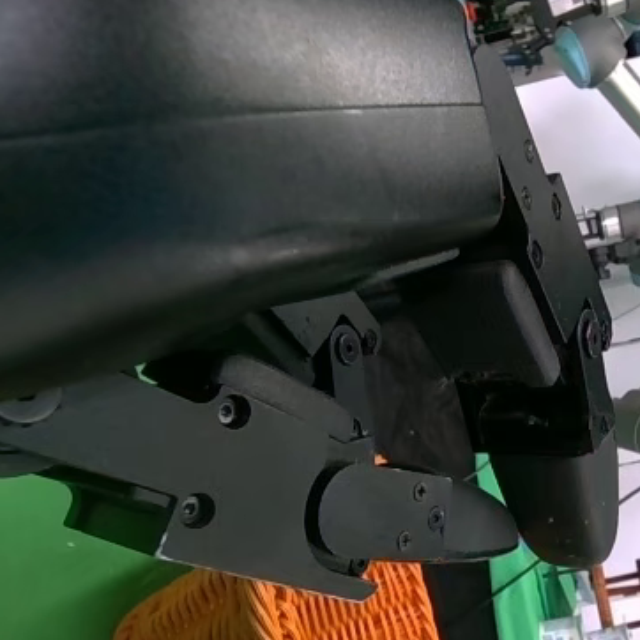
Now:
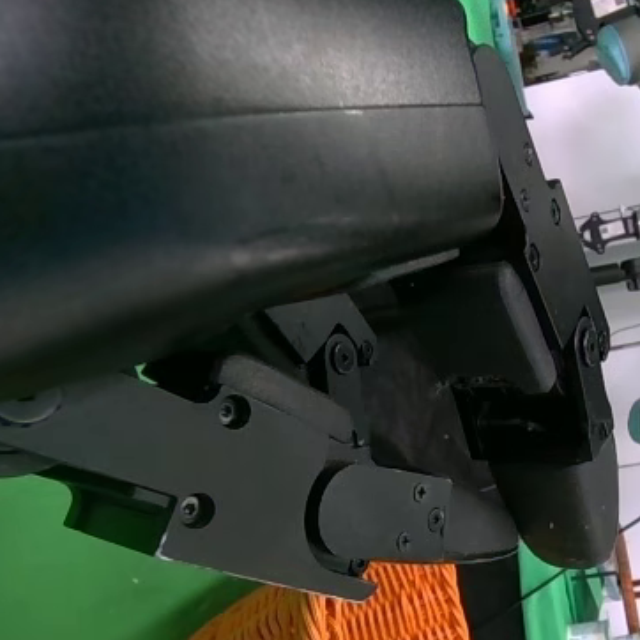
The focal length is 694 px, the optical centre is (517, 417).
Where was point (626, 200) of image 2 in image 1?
[589, 202]
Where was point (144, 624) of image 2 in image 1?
[81, 592]
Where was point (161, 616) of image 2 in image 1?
[101, 584]
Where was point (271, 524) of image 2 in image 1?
on the gripper
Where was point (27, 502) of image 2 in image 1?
out of view
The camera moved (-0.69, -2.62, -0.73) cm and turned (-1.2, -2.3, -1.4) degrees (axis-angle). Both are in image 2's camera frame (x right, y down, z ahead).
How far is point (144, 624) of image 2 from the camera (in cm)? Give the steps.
Match in image 1: (81, 592)
Lens distortion: too large to triangulate
Depth by eye ≈ 27.8 cm
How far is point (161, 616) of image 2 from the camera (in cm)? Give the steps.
Match in image 1: (101, 584)
Lens distortion: small
Corrected for the turn = (101, 584) rotated by (1.2, 2.3, 1.4) degrees = (136, 556)
Parallax in y = 556 - 616 = -60 px
Pixels from centre = 556 - 417 = 139 px
Depth = (focal length * move down - pixels from centre * move ahead) / parallax = (694 * (-2.62) - 139 * (-0.73)) / (-60) = (-1818.28 - (-101.47)) / (-60) = -1716.81 / (-60) = 28.6 cm
